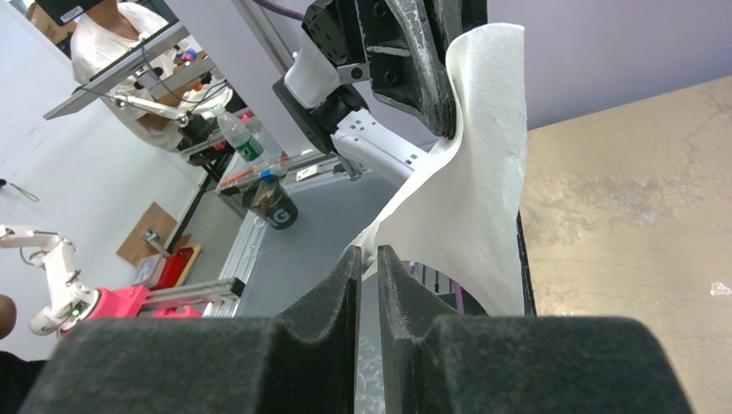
the spot at <488, 103> or the spot at <154, 188> in front = the spot at <488, 103>
deeper object, the spot at <41, 35> vs the spot at <497, 36> = the spot at <41, 35>
deeper object, the spot at <208, 224> vs the spot at <640, 79> = the spot at <208, 224>
the spot at <127, 145> z distance from camera = 251 centimetres
